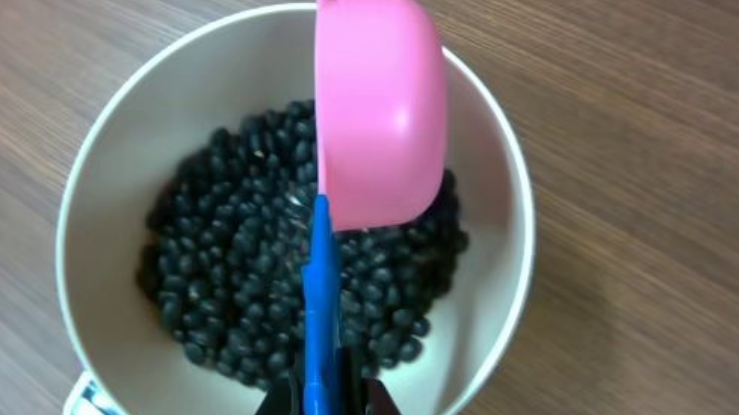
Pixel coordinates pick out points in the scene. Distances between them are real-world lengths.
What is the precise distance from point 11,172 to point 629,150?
369 mm

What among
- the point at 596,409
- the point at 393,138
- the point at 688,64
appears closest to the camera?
the point at 393,138

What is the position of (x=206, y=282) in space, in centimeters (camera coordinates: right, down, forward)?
(-7.0, 3.2, 20.5)

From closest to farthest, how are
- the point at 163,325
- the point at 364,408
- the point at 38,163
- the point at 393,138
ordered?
the point at 364,408, the point at 393,138, the point at 163,325, the point at 38,163

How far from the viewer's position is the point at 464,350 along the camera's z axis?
6.80 inches

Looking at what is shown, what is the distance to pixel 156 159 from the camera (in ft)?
0.691

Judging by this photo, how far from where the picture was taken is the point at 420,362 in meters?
0.198

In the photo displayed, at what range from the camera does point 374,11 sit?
0.139 metres

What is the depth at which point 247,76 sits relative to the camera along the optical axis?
0.696ft

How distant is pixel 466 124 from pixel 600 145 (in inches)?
4.60

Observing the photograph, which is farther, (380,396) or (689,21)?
(689,21)

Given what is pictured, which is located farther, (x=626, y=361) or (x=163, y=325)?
(x=626, y=361)

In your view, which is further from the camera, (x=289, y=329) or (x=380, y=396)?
(x=289, y=329)

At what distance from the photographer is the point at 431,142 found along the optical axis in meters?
0.131

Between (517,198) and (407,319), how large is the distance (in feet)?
0.236

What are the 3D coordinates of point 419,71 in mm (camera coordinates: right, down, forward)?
(13, -35, 129)

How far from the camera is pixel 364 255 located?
20.8 cm

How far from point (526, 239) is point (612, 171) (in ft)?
0.439

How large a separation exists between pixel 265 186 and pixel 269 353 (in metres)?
0.074

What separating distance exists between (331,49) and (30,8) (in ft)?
1.056

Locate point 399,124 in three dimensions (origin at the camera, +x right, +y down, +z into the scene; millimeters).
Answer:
(7, -21, 127)

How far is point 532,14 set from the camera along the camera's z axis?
0.287 m

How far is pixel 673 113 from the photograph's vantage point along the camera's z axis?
26.4cm
